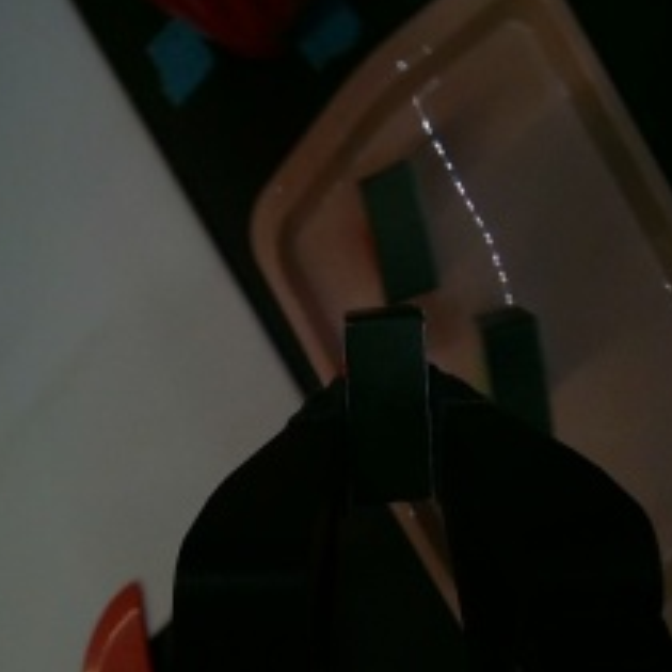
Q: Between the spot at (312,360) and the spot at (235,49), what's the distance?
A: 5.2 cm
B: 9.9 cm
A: B: 9.9 cm
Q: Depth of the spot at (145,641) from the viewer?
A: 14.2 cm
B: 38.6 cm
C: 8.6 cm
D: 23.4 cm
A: D: 23.4 cm
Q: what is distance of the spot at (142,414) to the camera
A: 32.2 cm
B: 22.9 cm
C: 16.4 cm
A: B: 22.9 cm
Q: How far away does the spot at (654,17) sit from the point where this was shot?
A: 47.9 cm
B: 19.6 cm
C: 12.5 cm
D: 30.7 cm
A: B: 19.6 cm
